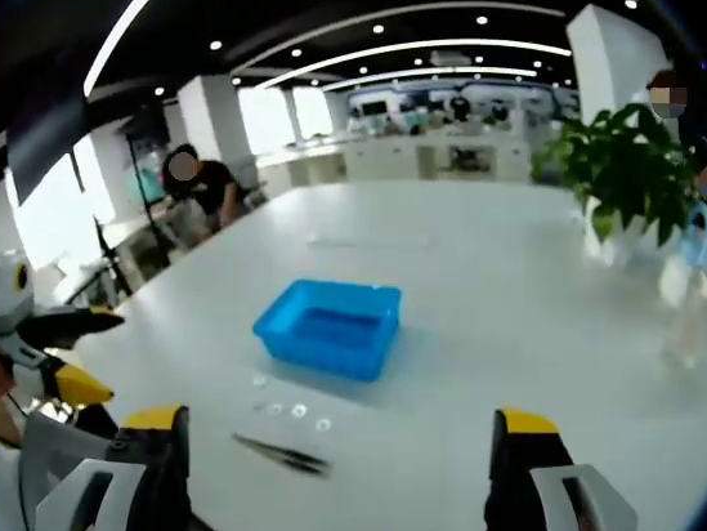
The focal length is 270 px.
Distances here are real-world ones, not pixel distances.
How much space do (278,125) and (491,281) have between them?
5.682 meters

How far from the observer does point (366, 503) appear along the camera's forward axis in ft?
0.559

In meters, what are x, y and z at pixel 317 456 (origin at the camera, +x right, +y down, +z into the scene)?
(-0.033, 0.187, 0.218)

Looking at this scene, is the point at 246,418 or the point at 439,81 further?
the point at 439,81

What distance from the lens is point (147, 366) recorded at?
0.351 m

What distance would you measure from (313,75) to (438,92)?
2.598m

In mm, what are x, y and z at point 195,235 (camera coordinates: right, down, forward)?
(-1412, -283, 2142)

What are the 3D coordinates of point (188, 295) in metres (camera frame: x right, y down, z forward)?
(-0.370, 0.066, 0.532)

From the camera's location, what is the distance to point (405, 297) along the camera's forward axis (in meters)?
0.411

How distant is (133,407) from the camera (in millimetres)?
272

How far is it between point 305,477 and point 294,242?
0.532 m

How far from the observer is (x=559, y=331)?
0.931ft

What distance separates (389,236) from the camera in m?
0.595

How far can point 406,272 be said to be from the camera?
46.9 centimetres

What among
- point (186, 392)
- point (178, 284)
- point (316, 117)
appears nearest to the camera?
point (186, 392)

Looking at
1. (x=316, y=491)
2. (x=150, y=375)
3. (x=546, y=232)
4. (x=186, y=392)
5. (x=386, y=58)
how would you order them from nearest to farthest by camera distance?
1. (x=316, y=491)
2. (x=186, y=392)
3. (x=150, y=375)
4. (x=546, y=232)
5. (x=386, y=58)

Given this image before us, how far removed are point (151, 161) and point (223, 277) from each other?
5.171ft

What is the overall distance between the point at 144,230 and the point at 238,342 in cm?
192.4

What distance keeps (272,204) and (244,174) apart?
57.28 inches

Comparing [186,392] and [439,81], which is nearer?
[186,392]

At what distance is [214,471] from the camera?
0.661 ft

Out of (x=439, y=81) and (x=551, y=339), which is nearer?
(x=551, y=339)

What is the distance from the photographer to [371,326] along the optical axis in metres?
0.366
